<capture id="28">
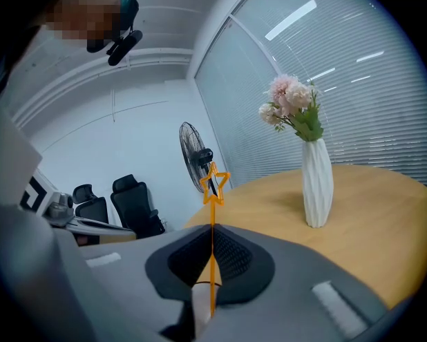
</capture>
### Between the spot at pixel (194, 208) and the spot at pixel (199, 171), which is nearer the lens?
the spot at pixel (199, 171)

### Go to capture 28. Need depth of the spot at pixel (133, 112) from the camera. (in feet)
4.2 feet

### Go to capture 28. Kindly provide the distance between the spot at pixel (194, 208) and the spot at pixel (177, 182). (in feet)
1.7 feet

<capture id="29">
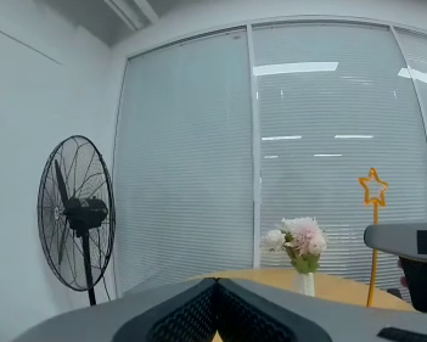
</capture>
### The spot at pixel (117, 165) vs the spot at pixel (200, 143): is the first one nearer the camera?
no

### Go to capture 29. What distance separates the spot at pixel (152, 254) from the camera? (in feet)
3.9 feet

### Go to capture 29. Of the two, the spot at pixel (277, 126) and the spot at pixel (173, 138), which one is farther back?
the spot at pixel (173, 138)

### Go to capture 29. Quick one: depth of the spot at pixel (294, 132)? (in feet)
3.3 feet

